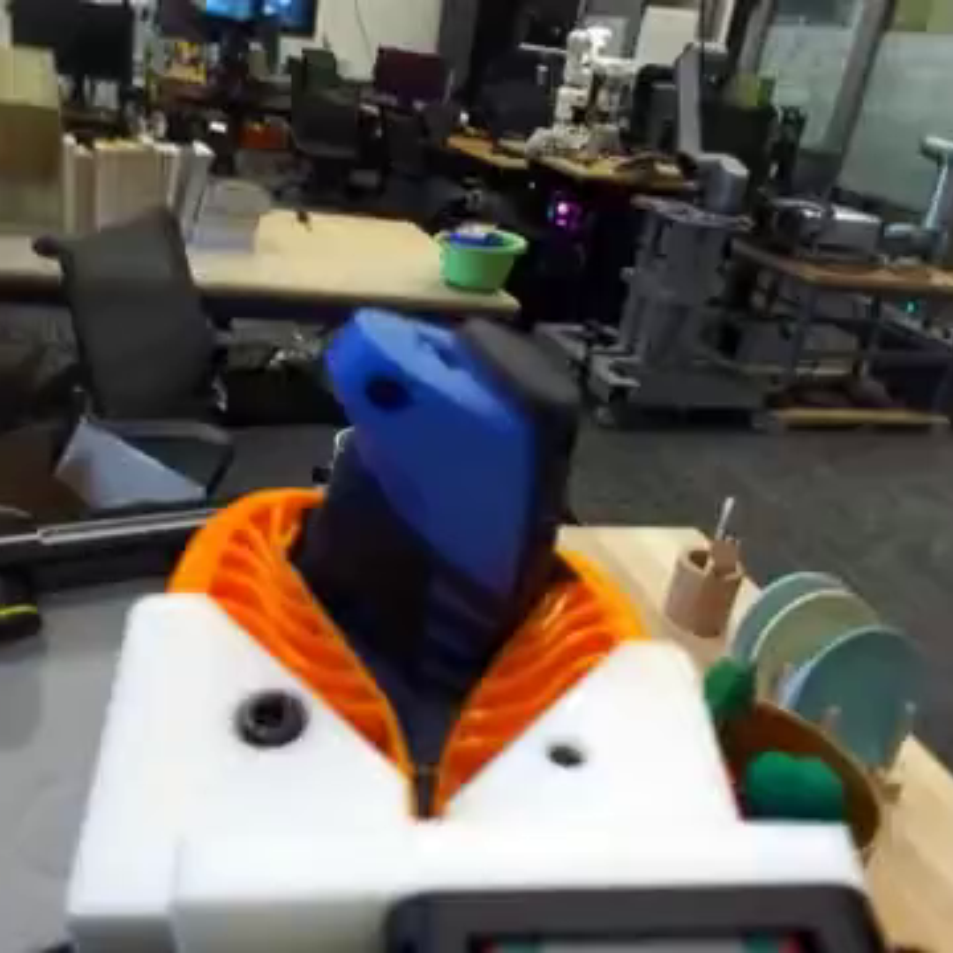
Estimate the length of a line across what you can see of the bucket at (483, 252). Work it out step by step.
Real size ≈ 17.6 cm
Edges: (443, 262), (514, 262)
Size in the image = 514 - 443 = 71 px
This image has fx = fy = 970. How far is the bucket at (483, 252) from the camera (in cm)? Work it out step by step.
Depth = focal length * real size / size in the image = 970 * 17.6 / 71 = 240.5 cm
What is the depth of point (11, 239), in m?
2.227
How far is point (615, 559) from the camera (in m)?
0.987
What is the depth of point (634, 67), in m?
5.236
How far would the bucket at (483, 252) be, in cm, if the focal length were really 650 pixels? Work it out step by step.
Depth = focal length * real size / size in the image = 650 * 17.6 / 71 = 161.1 cm
